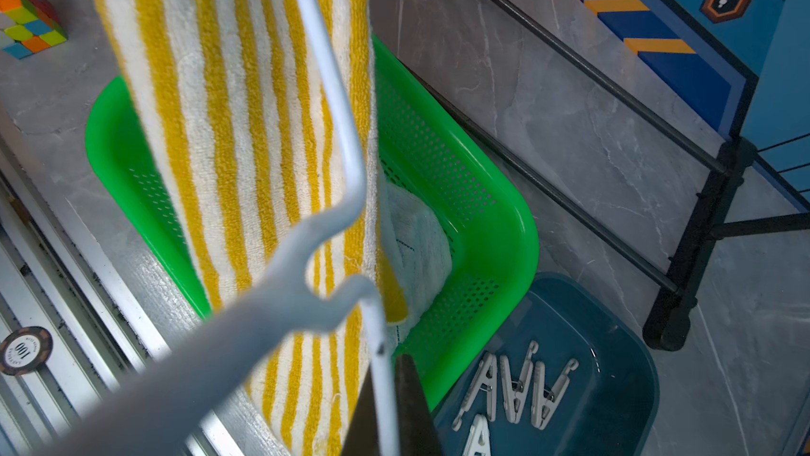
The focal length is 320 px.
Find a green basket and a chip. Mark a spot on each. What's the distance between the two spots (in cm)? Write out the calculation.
Green basket: pixel (517, 216), depth ~ 30.0 cm
Chip: pixel (24, 350), depth ~ 30.8 cm
Gap in the image plane ~ 48.7 cm
Depth gap = 30.8 - 30.0 = 0.8 cm
Straight-line distance = sqrt(gap in the image plane**2 + depth gap**2) = sqrt(48.7**2 + 0.8**2) = 48.7 cm
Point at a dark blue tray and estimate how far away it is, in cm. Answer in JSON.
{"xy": [613, 404], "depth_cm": 33.4}
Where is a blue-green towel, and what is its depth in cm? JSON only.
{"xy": [420, 240], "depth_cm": 35.3}
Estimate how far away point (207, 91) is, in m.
0.111
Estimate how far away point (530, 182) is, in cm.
41.9
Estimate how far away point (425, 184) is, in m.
0.382
